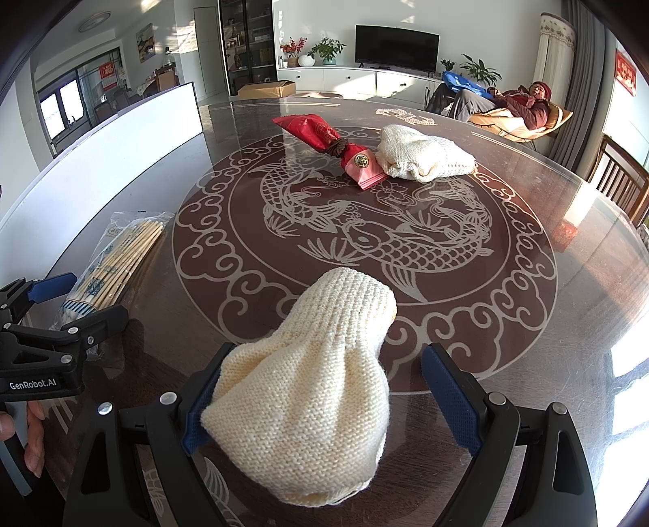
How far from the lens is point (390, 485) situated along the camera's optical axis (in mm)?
79

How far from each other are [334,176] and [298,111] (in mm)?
262

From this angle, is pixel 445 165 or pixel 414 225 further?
pixel 445 165

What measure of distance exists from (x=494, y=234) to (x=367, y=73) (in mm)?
2733

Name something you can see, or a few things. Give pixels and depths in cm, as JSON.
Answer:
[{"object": "round table", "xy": [527, 324], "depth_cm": 12.3}, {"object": "lounge chair", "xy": [501, 122], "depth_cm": 105.6}, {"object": "red wrapped packet", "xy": [328, 142], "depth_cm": 20.8}, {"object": "swab packet", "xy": [118, 259], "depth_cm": 14.1}]

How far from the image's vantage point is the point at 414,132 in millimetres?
195

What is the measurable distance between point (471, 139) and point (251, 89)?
9.257 ft

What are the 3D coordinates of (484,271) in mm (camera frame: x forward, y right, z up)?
(150, 108, 5)

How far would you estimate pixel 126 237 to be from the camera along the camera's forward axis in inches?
6.10

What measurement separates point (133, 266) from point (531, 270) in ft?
1.027

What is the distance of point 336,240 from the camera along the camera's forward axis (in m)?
0.166

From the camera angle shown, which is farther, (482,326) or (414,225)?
(414,225)

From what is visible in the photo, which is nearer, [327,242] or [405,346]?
[405,346]

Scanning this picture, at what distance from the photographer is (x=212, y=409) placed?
6.2 cm

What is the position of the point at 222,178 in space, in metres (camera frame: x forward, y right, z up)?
(0.227, -0.111, 0.104)

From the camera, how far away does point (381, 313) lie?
0.101 metres

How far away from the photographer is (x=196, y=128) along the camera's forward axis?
0.328 m

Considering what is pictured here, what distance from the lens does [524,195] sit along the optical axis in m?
0.219
